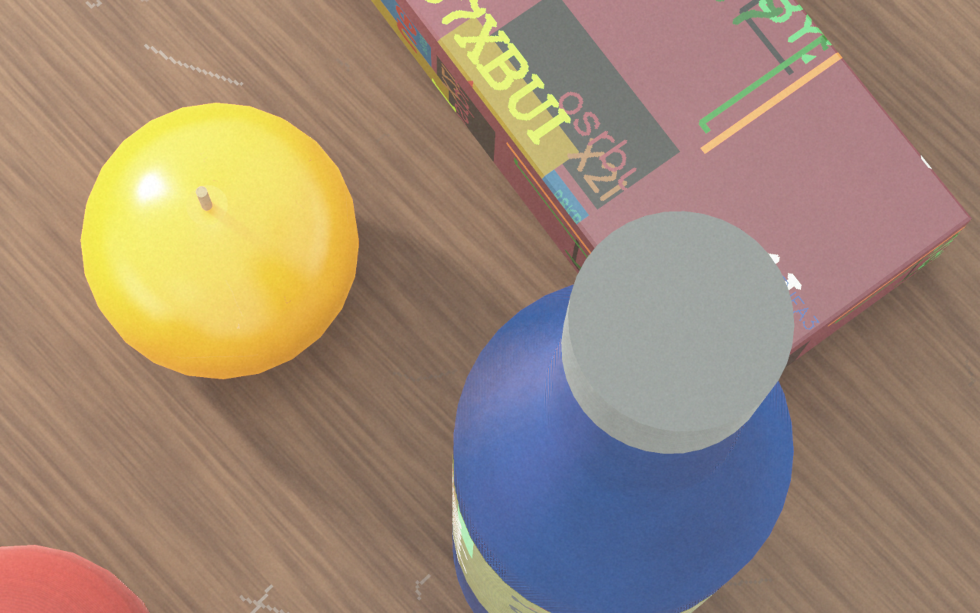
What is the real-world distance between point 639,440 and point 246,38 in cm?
27.4

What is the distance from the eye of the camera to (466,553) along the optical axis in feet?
1.36

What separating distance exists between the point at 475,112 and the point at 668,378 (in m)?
0.24

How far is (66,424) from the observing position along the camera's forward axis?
0.50 m

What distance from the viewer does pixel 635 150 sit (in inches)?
19.10

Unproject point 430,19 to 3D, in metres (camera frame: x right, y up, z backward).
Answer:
(-0.014, 0.068, -0.492)

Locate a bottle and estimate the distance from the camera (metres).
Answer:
(628,428), 0.277 metres

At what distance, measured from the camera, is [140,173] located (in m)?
0.46

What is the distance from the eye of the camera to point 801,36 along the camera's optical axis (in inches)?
19.40

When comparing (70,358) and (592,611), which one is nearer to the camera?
(592,611)

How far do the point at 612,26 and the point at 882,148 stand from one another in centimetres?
7.0

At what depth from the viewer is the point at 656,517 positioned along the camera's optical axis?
0.33m

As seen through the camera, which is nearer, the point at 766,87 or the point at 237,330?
the point at 237,330

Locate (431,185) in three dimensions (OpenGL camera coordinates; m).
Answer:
(-0.015, 0.030, -0.518)

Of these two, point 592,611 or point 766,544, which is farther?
point 766,544

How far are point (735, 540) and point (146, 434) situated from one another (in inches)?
7.81

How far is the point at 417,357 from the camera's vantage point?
1.666 feet

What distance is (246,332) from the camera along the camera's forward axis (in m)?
0.46
